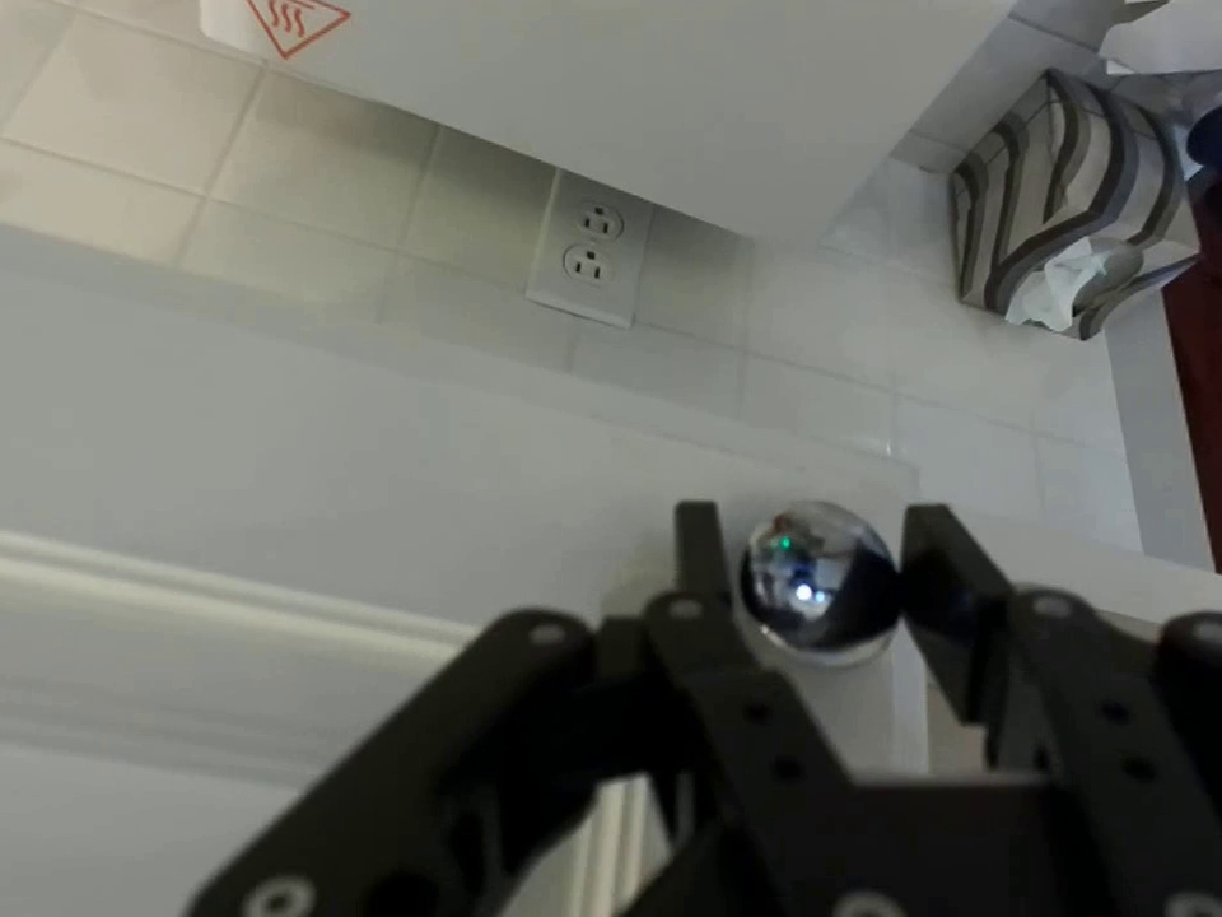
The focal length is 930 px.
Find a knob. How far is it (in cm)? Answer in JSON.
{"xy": [817, 581], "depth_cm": 16.9}
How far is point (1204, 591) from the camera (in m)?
0.251
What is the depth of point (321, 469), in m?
0.170
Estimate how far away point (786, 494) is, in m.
0.197
